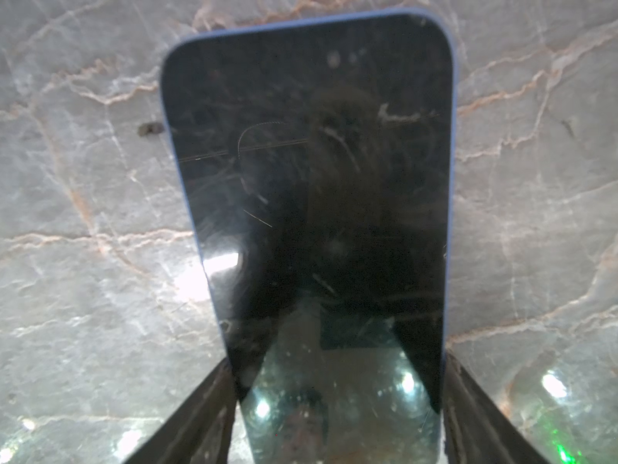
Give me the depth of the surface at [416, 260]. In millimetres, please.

Roughly 77 mm.

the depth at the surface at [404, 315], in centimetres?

8.3 cm.

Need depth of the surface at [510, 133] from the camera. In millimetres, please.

Depth: 68 mm.

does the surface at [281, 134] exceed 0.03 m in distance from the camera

Yes.

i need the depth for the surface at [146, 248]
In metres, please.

It's about 0.090 m away.

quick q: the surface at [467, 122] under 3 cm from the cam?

No.

